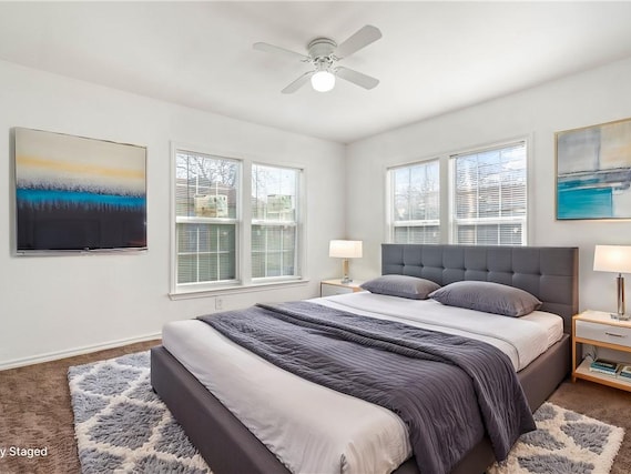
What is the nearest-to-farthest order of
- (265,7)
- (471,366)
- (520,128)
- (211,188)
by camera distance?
(471,366) < (265,7) < (520,128) < (211,188)

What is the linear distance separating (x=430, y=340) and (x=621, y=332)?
1604mm

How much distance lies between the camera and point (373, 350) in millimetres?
1915

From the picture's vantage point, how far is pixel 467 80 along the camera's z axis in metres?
3.23

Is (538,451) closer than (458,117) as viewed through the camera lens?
Yes

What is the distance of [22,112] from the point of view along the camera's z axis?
288cm

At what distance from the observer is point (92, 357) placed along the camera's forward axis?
309 cm

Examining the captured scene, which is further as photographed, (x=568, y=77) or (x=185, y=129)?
(x=185, y=129)

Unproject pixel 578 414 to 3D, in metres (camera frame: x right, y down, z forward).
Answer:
(1.68, 1.14, 2.30)

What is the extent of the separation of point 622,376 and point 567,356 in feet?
1.10

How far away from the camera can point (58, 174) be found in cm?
301

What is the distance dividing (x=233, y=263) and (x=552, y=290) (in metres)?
3.35

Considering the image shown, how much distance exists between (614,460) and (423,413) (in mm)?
1318

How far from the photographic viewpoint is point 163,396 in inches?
87.5

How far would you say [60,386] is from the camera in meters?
2.52

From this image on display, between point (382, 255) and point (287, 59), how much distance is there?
2.69 meters

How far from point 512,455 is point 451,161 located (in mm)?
3050

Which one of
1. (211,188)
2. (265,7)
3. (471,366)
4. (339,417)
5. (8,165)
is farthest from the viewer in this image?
(211,188)

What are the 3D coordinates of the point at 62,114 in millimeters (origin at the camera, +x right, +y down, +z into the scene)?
(-2306, -1111, 3056)

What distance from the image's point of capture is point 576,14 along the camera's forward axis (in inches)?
91.4

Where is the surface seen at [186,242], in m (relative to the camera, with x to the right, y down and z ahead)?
(-1.49, 0.06, 3.94)

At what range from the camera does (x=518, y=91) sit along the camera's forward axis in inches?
138
